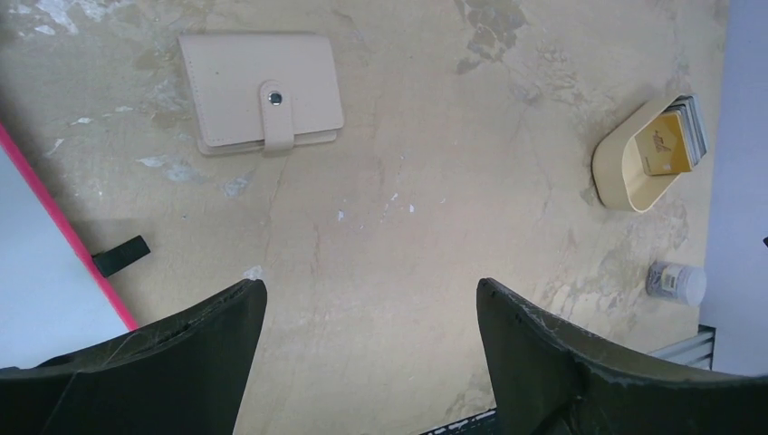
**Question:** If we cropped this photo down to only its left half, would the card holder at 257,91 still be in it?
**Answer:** Yes

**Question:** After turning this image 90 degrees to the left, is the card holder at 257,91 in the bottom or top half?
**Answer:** Bottom

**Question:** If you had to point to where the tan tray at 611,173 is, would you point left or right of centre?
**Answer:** Right

